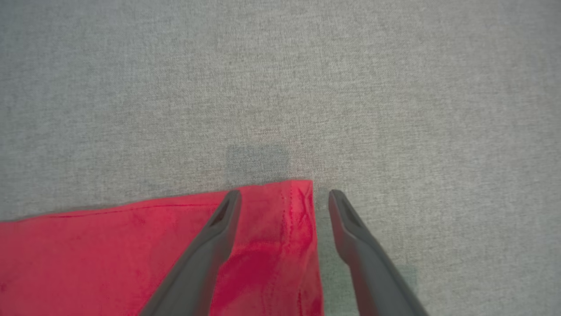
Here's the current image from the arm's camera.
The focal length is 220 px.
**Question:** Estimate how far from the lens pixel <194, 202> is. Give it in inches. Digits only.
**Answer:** 4.5

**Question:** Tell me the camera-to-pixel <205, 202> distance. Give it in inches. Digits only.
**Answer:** 4.5

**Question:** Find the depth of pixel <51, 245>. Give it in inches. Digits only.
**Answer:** 4.1

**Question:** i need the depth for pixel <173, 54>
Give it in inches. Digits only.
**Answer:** 4.7

